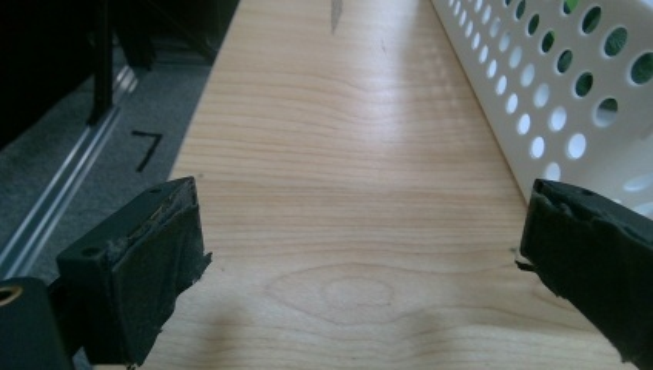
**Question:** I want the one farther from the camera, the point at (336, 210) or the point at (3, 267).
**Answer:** The point at (3, 267) is more distant.

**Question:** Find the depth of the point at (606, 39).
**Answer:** That's 11 centimeters.

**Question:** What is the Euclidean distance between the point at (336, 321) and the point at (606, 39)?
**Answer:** 13 centimeters

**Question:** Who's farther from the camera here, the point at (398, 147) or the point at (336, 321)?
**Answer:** I think the point at (398, 147).

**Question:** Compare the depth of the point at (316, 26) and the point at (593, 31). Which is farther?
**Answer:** I'd go with the point at (316, 26).

